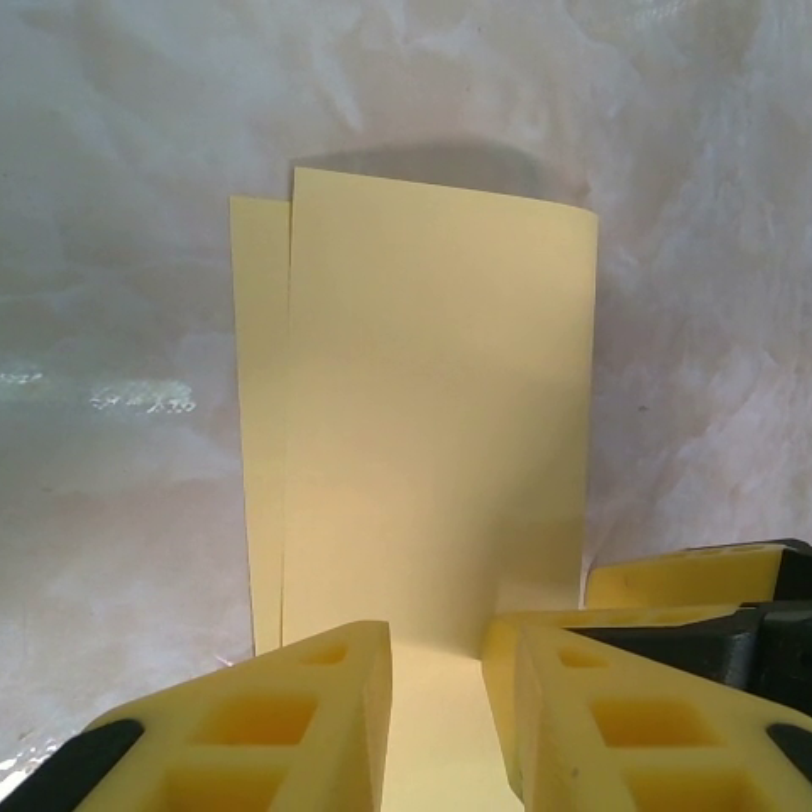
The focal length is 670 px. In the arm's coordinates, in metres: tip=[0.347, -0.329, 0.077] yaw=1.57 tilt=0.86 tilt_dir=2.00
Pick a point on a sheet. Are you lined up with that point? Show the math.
Sheet: at (435, 423)
Spot straight below the gripper: (237, 551)
Error right in the picture: about 0.044 m
Error up in the picture: about 0.023 m
Picture right, in the arm's axes = (cos(yaw), sin(yaw)) = (cos(1.57), sin(1.57)) = (0.001, 1.000)
Picture up, in the arm's axes = (-sin(yaw), cos(yaw)) = (-1.000, 0.001)
Move = error right * picture right + error up * picture up = 0.044 * (0.001, 1.000) + 0.023 * (-1.000, 0.001) = (-0.023, 0.044) m
Goal = tip + move = (0.347, -0.329) + (-0.023, 0.044) = (0.324, -0.285) m
Length of the move = sqrt((-0.023)^2 + 0.044^2) = 0.050 m
Lined up (within 0.02 m)? 0.050 >= 0.02, so no
